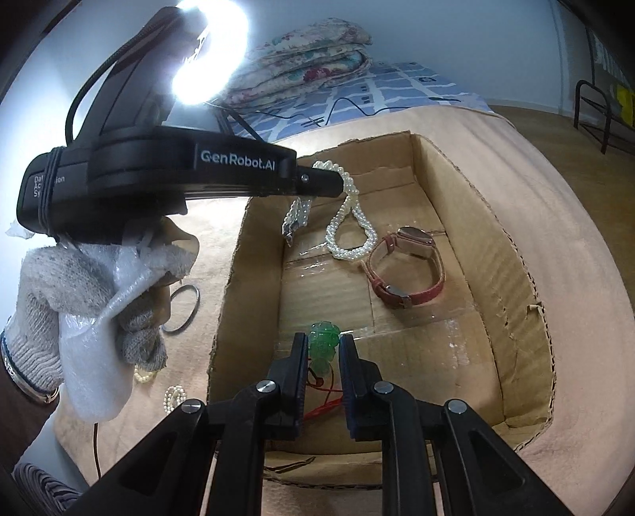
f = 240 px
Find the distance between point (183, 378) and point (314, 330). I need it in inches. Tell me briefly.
The direct distance between point (183, 378) and point (314, 330) works out to 6.7 in.
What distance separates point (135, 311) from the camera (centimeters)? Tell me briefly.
The distance from the camera to point (135, 311) is 9.0 cm.
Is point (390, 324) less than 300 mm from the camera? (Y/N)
Y
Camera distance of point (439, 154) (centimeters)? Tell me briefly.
Relative to the camera, point (439, 154) sits at a depth of 16.9 cm.
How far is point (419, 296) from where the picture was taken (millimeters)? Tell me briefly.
The range from the camera to point (419, 296) is 157 mm.
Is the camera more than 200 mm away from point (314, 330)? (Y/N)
N
